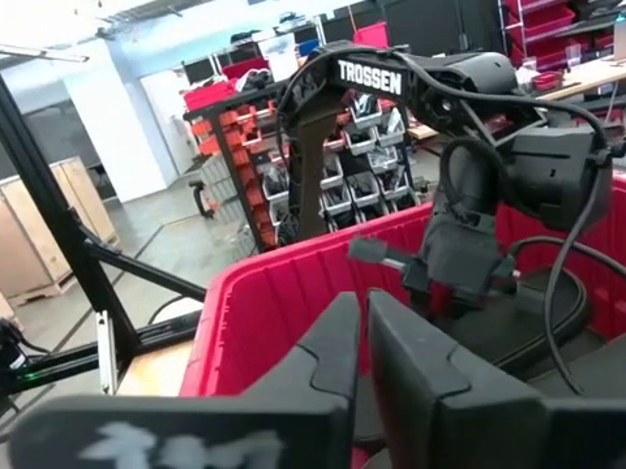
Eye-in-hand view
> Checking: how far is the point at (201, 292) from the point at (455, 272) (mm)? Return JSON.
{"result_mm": 534}
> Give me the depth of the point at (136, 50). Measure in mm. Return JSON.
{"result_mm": 5043}
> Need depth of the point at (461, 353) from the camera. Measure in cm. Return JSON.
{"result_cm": 6.9}
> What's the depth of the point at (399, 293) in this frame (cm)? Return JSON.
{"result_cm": 51.3}
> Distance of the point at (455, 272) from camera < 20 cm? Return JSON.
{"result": false}
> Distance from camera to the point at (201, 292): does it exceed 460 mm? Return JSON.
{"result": true}
